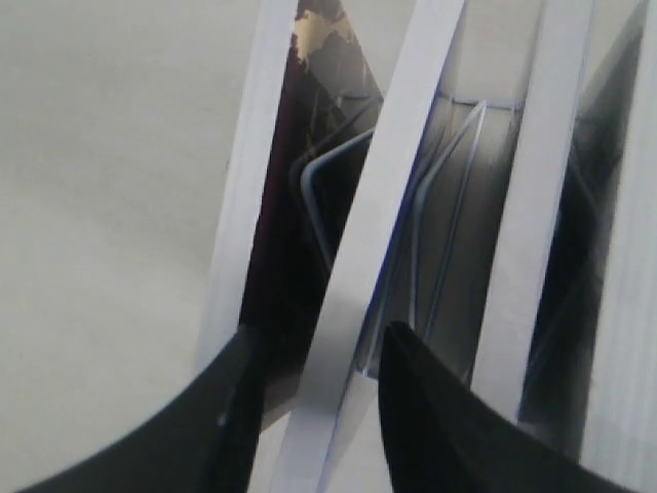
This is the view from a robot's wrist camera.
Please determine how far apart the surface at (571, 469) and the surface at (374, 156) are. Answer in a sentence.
The estimated distance from the surface at (374, 156) to the surface at (571, 469) is 85 mm.
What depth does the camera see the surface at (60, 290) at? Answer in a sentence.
By my estimate, the surface at (60, 290) is 410 mm from the camera.
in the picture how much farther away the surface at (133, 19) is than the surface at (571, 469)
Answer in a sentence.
The surface at (133, 19) is more remote from the camera than the surface at (571, 469) by 361 mm.
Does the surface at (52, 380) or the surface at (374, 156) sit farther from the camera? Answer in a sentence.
Between the surface at (52, 380) and the surface at (374, 156), the object deeper in the scene is the surface at (52, 380).
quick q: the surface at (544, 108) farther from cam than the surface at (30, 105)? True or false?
False.
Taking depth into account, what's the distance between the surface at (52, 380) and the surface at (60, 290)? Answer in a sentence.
A string stretched from the surface at (52, 380) to the surface at (60, 290) would measure 70 mm.
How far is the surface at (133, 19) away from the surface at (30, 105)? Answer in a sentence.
The distance of the surface at (133, 19) from the surface at (30, 105) is about 121 mm.
